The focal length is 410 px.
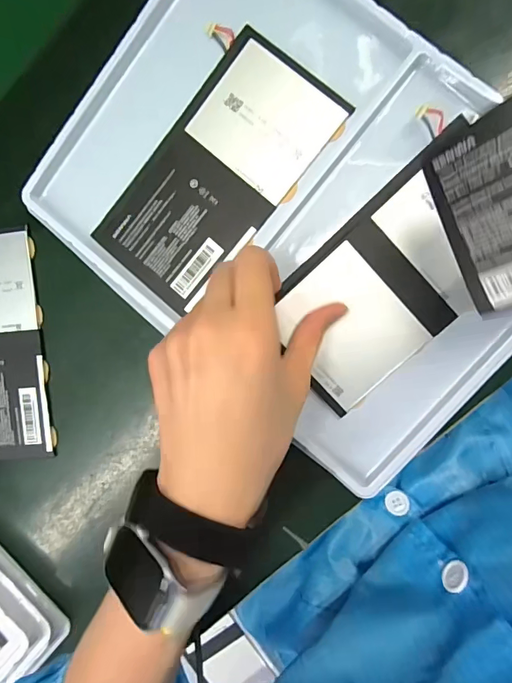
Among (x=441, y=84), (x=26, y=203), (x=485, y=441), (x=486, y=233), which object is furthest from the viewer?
(x=485, y=441)

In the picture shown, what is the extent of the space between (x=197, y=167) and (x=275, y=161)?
0.053 meters

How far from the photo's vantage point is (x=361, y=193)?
26.8 cm

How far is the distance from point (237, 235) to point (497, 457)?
10.81 inches

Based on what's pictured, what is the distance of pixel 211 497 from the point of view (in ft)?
0.644

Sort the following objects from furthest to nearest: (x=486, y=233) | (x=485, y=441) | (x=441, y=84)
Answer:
1. (x=485, y=441)
2. (x=441, y=84)
3. (x=486, y=233)

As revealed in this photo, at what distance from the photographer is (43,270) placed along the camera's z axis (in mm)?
309

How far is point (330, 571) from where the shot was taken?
0.347m

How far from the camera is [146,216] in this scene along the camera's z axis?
0.287 meters

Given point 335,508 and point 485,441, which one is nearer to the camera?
point 335,508

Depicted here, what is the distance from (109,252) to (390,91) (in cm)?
21.0

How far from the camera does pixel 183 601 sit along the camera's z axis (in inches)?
7.53

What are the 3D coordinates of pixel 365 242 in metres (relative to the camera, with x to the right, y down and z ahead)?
(0.068, -0.061, 0.255)

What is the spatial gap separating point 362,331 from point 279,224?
89 mm

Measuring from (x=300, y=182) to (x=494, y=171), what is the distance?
128mm

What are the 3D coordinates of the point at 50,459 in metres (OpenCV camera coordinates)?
(-0.157, 0.090, 0.315)

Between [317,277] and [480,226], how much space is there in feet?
0.336

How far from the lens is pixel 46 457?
1.033 feet

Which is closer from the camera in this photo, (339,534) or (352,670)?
(352,670)

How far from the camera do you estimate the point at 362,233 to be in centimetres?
25.4

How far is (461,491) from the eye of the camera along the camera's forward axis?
33.0 cm

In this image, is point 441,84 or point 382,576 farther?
point 382,576

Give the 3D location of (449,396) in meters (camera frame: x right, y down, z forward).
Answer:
(0.125, 0.036, 0.267)
